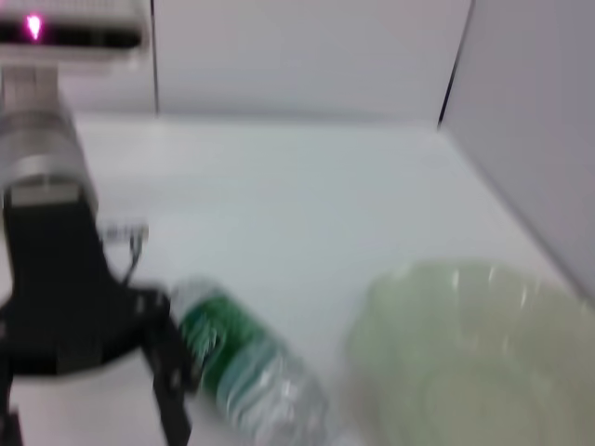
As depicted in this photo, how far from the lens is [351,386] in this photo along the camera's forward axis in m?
0.437

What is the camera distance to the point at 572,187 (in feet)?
1.833

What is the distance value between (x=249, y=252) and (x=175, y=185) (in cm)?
14.4

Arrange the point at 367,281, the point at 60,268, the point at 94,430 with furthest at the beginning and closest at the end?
the point at 367,281
the point at 94,430
the point at 60,268

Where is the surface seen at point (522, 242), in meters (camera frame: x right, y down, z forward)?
(0.239, 0.020, 0.620)

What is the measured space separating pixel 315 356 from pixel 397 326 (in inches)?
2.85

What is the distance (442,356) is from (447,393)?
36 millimetres

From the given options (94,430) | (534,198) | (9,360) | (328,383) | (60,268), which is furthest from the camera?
(534,198)

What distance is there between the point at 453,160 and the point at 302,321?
379mm

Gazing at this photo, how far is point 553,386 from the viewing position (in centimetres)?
44.4

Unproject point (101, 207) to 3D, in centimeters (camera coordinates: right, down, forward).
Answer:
(-21.0, -1.7, 58.9)

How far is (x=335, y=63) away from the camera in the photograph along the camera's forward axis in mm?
773

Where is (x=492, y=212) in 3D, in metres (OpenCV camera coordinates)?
(0.222, -0.014, 0.666)

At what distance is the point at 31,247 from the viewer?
31.7cm

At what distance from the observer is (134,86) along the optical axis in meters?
0.764

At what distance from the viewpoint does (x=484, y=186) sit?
71.1 cm

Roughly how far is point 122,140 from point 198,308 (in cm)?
37.8

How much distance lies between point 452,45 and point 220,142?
1.116ft

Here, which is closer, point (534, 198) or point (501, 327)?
point (501, 327)

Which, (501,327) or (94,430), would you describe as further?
(501,327)

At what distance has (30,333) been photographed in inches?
10.73

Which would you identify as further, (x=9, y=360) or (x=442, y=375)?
(x=442, y=375)

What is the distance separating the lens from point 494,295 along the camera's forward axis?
48.2cm
